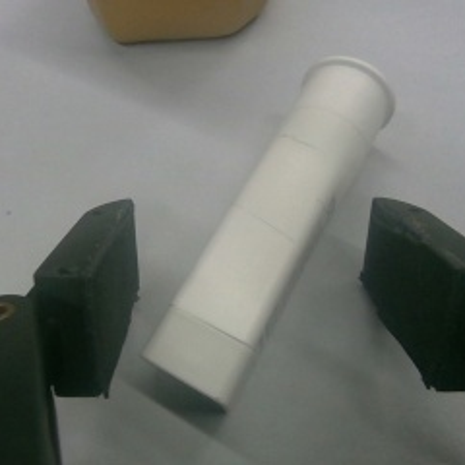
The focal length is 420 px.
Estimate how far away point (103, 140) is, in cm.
12.9
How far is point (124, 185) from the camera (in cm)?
12.1
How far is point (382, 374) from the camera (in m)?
0.09
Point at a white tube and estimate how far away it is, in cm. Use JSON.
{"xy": [200, 347], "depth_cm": 7.9}
